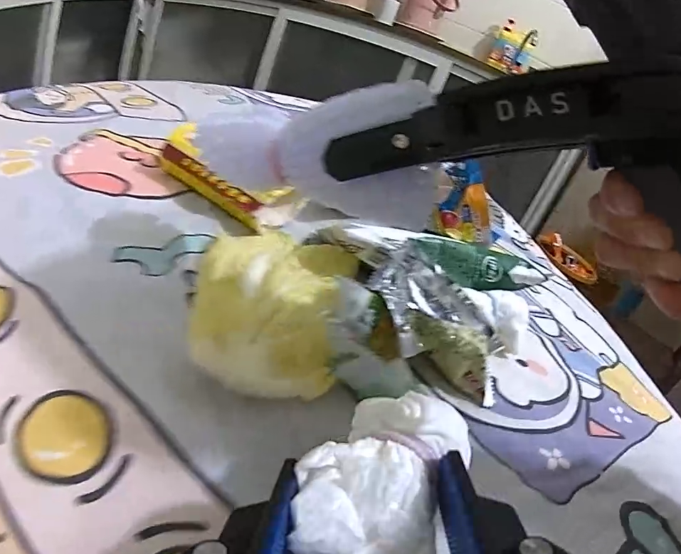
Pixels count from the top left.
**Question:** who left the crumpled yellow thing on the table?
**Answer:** can't tell from the photo

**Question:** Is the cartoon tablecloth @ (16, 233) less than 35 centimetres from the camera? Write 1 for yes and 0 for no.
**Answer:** 1

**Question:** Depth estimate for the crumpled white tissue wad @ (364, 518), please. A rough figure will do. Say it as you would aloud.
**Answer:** Nine centimetres.

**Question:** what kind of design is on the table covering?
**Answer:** it's printed with colorful cartoon drawings outlined in dark lines.

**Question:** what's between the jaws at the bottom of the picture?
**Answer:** a crumpled white wad

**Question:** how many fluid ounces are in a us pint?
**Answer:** there are 16 fluid ounces in a us pint.

